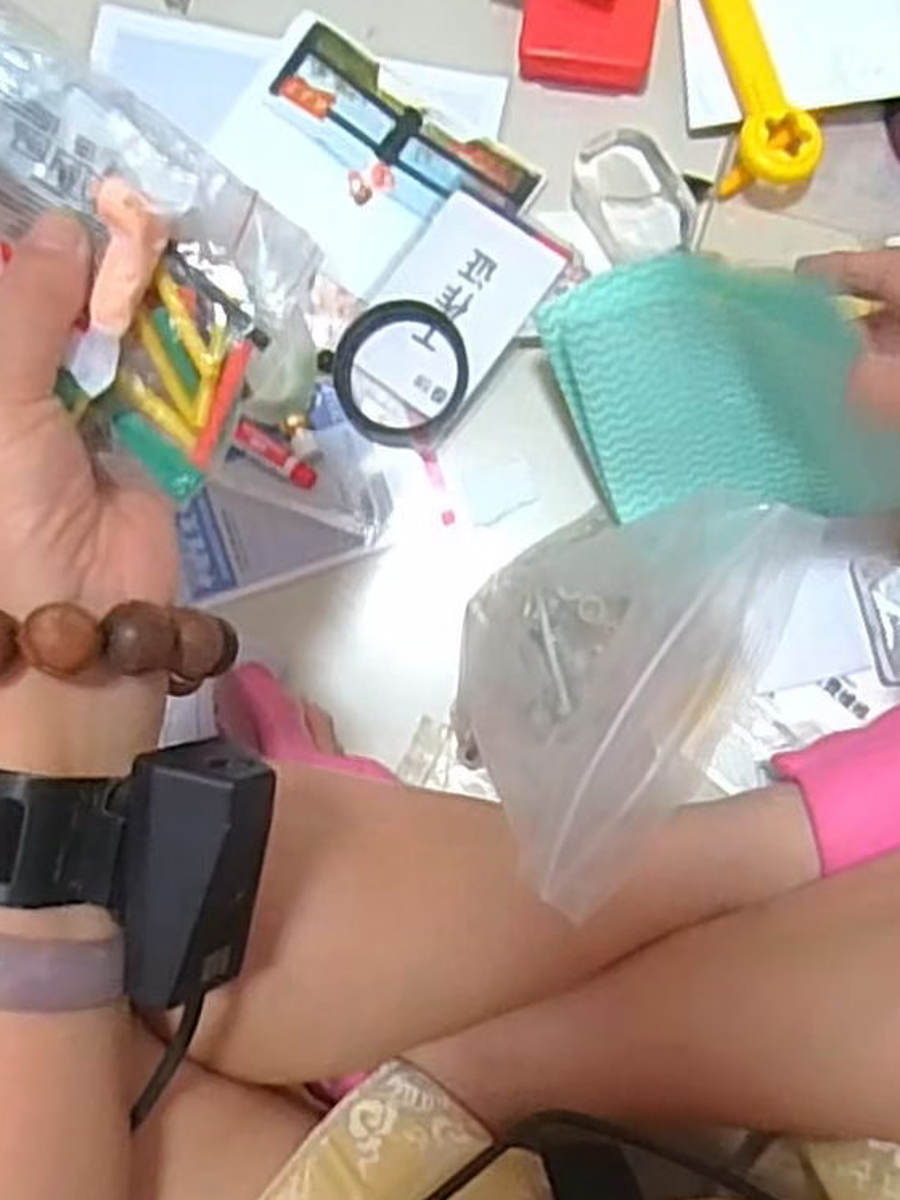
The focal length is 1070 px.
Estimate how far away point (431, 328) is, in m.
0.514
